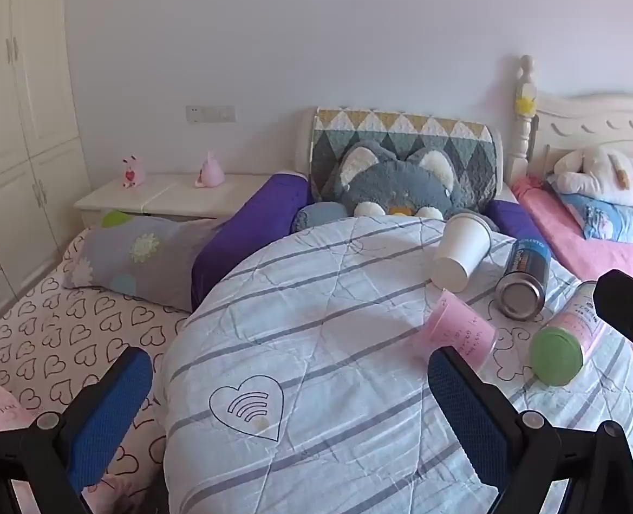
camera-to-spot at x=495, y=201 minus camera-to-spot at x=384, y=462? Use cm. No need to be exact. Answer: 79
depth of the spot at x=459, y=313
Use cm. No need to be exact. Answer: 27
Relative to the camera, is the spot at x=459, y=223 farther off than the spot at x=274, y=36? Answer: no
